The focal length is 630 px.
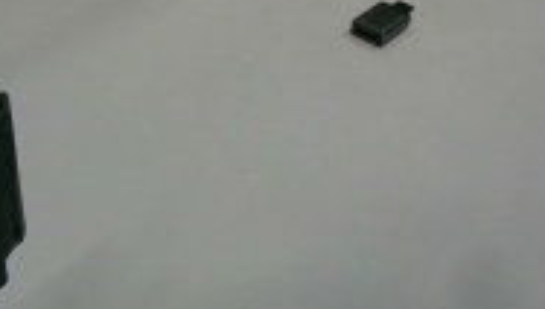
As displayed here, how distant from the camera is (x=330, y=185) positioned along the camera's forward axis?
18.6 cm

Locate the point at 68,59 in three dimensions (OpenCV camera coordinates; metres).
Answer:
(-0.074, -0.034, 0.226)

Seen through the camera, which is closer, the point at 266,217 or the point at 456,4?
the point at 266,217

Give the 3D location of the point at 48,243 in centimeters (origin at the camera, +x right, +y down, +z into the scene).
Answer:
(-6.0, 2.3, 17.1)

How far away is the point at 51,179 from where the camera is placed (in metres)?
0.187

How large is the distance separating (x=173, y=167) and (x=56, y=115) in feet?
0.153

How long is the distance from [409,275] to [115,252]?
7.7 cm

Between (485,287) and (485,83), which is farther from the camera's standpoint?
(485,83)

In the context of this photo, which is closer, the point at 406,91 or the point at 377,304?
the point at 377,304

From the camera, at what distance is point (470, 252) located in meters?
0.170

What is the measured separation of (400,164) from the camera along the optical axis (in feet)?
0.629

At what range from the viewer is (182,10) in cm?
24.8

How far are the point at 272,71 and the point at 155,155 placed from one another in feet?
0.178

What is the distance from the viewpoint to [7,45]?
232 mm

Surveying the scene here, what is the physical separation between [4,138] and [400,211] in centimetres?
12.0

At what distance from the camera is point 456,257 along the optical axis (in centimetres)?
16.9

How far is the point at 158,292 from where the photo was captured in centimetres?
16.1

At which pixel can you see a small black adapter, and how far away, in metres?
(383, 18), 0.234 metres
